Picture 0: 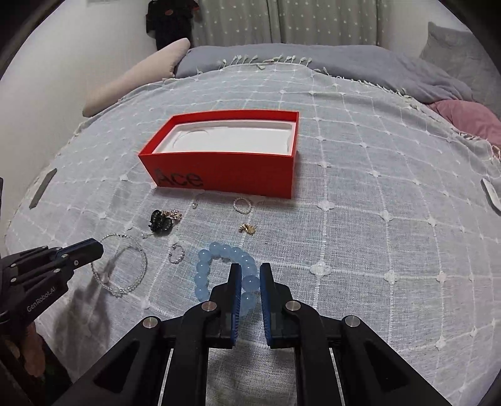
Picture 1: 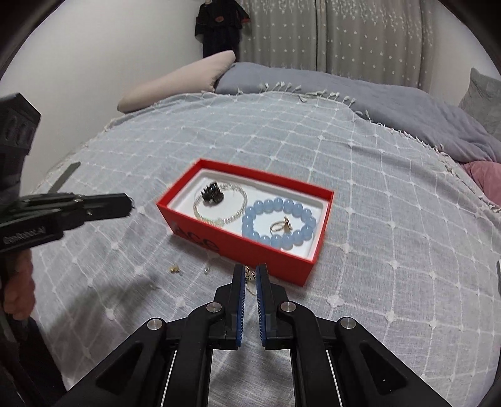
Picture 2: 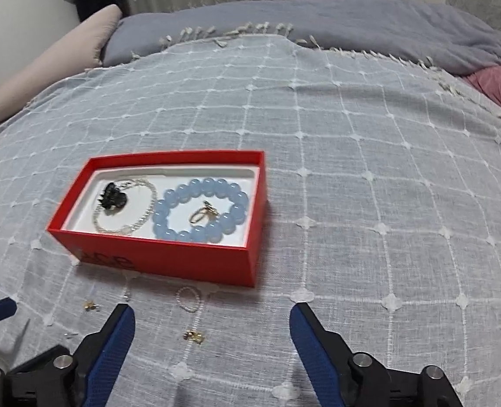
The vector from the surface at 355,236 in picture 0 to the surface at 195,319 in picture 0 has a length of 6 inches.
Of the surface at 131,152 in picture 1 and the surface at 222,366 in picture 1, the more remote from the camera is the surface at 131,152 in picture 1.
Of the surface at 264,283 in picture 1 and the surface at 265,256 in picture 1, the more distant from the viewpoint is the surface at 265,256 in picture 1.
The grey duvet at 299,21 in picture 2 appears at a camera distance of 24 inches.
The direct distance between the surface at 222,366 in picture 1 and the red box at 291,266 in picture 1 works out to 4 inches.
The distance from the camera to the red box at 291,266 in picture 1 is 6 inches.
